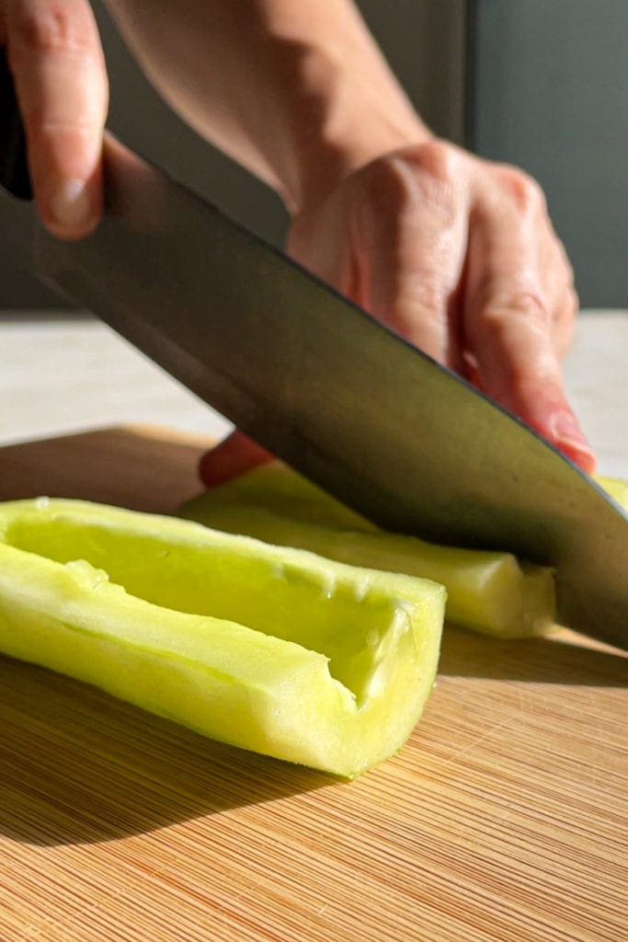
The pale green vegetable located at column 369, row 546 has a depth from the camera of 49.0 centimetres.
